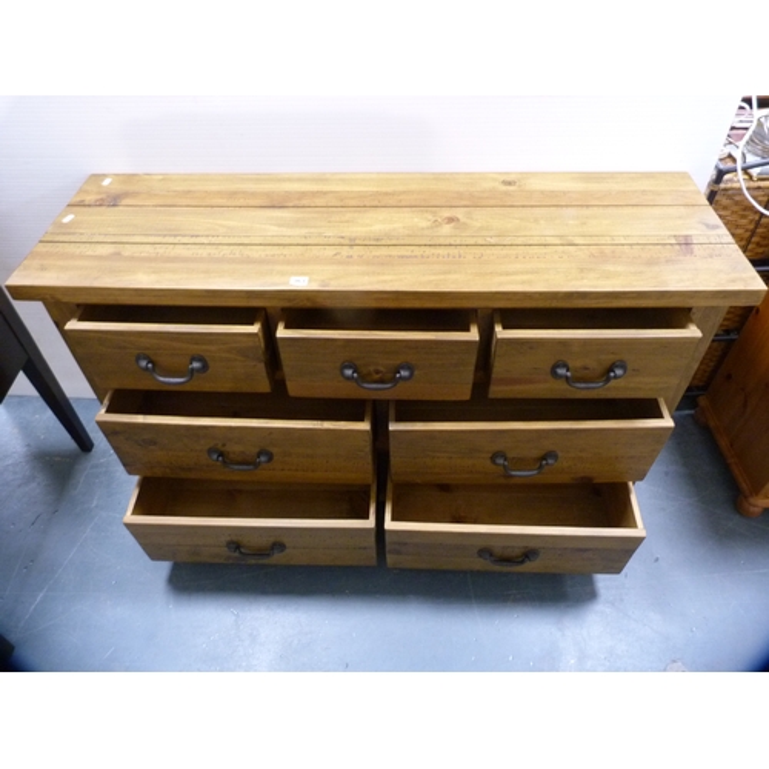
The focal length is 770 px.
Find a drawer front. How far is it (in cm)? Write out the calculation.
Location: (528, 440)
Opposite edges: (389, 443), (669, 434)
Apparent size = √((669 - 389)² + (443 - 434)²) = 280 px
Physical size ≈ 54.9 cm
Distance from the camera = focal length × physical size / apparent size = 770 × 54.9 / 280 = 151.0 cm
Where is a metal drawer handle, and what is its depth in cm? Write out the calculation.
Location: (588, 385)
Opposite edges: (552, 376), (626, 372)
Apparent size = √((626 - 552)² + (376 - 372)²) = 74 px
Physical size ≈ 13.2 cm
Distance from the camera = focal length × physical size / apparent size = 770 × 13.2 / 74 = 137.4 cm
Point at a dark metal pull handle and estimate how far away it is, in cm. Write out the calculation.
Location: (173, 380)
Opposite edges: (137, 365), (206, 369)
Apparent size = √((206 - 137)² + (369 - 365)²) = 69 px
Physical size ≈ 12.5 cm
Distance from the camera = focal length × physical size / apparent size = 770 × 12.5 / 69 = 139.5 cm
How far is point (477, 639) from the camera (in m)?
1.688
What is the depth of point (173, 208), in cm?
151.8
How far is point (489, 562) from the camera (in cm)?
164.5
